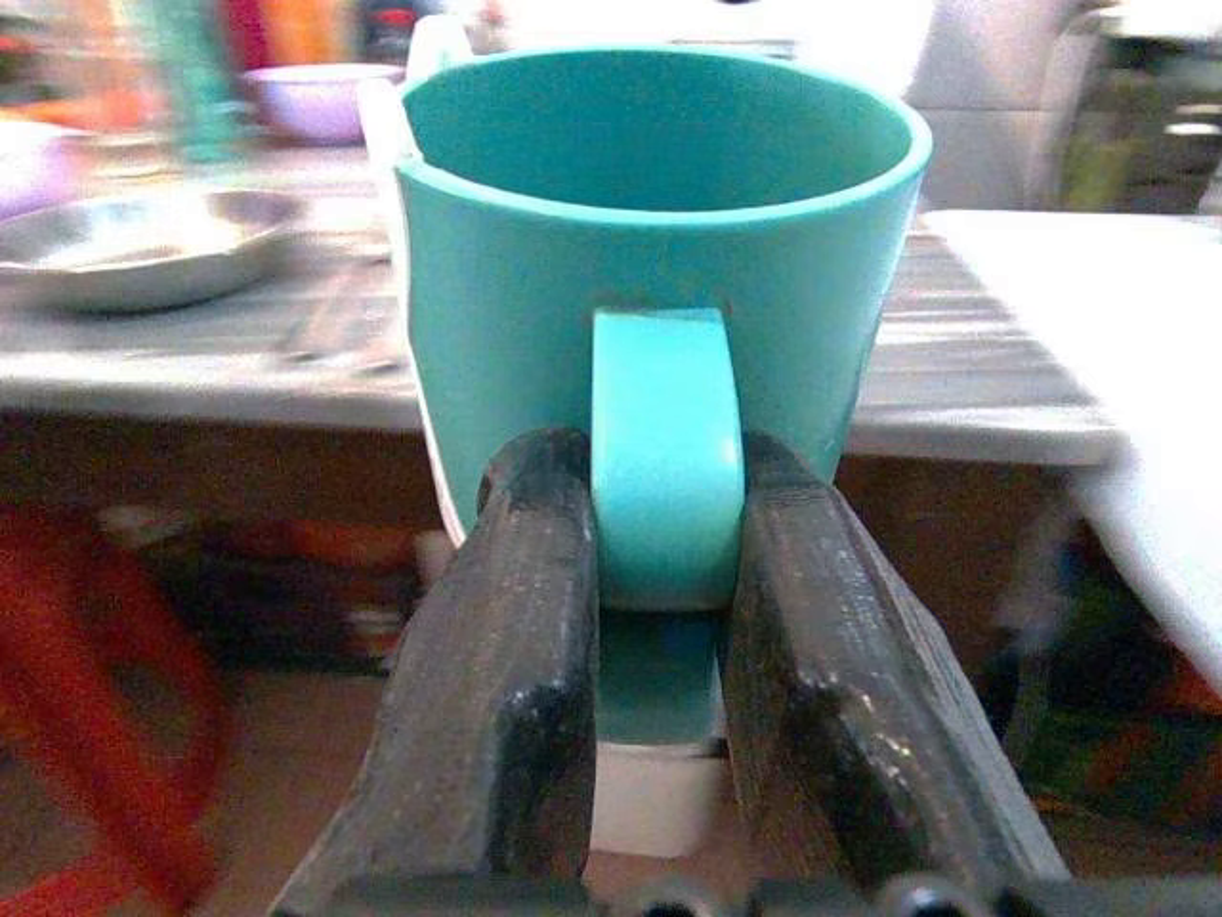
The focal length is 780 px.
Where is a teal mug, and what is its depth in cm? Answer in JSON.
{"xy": [655, 234], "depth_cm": 7.7}
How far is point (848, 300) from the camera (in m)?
0.094
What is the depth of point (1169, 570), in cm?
28.1
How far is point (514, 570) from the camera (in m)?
0.066
